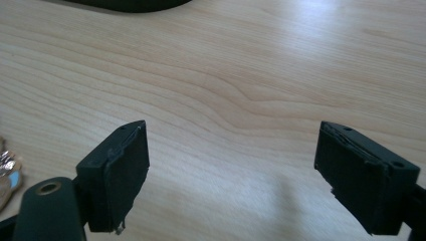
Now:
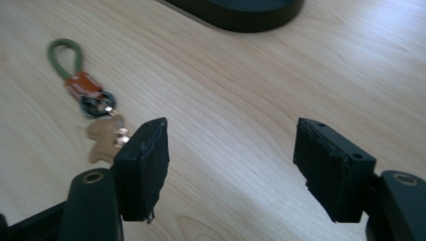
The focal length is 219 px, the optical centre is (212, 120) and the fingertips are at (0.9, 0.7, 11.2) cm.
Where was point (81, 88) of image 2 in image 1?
out of view
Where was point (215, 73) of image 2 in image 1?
[128, 58]
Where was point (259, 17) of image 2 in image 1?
out of view
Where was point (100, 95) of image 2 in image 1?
out of view
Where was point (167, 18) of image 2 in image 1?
[62, 16]
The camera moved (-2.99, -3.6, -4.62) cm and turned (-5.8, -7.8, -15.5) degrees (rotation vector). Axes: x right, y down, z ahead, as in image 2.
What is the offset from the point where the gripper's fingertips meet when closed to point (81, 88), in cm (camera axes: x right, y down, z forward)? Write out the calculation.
Same point in image 1: out of view, so can't triangulate
Depth ≈ 21.3 cm
Right of the camera = (x − centre x) × depth / focal length = (81 − 212) × 21.3 / 219 = -12.7 cm
Down from the camera = (y − centre y) × depth / focal length = (88 − 120) × 21.3 / 219 = -3.1 cm
Offset = (right, down, depth) − fingertips = (-12.7, -3.1, 21.3) − (0.9, 0.7, 11.2) = (-13.6, -3.8, 10.1) cm
Between the fingers? no
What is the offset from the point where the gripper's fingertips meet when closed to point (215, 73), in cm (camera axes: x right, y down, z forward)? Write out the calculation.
Same point in image 1: (128, 58)
Lens distortion: small
Corrected for the turn = (128, 58) rotated by (5.8, 7.8, 15.5) degrees = (180, 20)
Parallax in y = 20 − 73 = -53 px
Pixels from centre = 20 − 120 = -100 px
Depth = (focal length × move down − pixels from centre × move ahead) / parallax = (219 × (-3.6) − (-100) × (-4.62)) / (-53) = (-788.4 − 462) / (-53) = -1250.4 / (-53) = 23.6 cm
Right of the camera = (x − centre x) × depth / focal length = (215 − 212) × 23.6 / 219 = 0.3 cm
Down from the camera = (y − centre y) × depth / focal length = (73 − 120) × 23.6 / 219 = -5.1 cm
Offset = (right, down, depth) − fingertips = (0.3, -5.1, 23.6) − (0.9, 0.7, 11.2) = (-0.6, -5.8, 12.4) cm
Between the fingers? no
